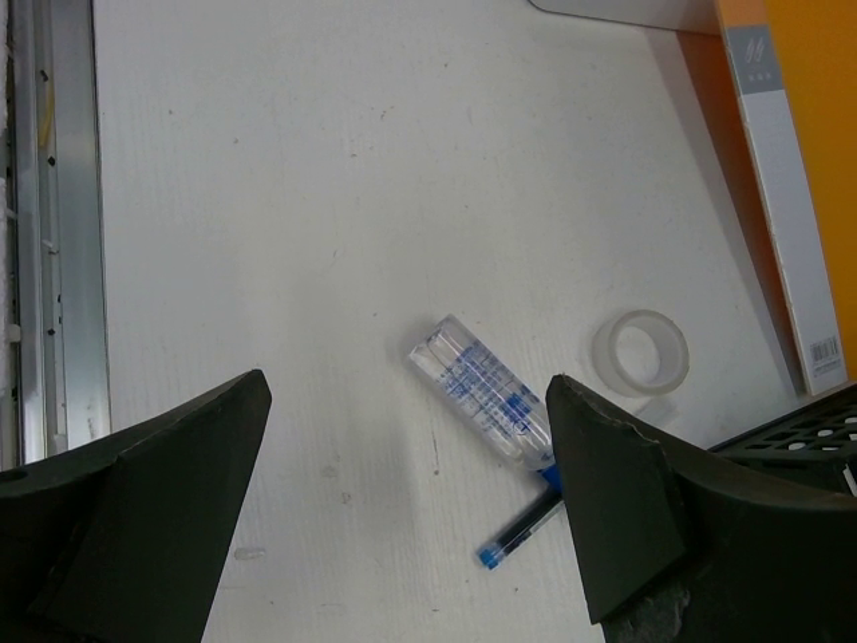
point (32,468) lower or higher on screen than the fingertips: lower
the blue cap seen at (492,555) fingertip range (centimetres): 16
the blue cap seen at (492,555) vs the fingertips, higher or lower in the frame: lower
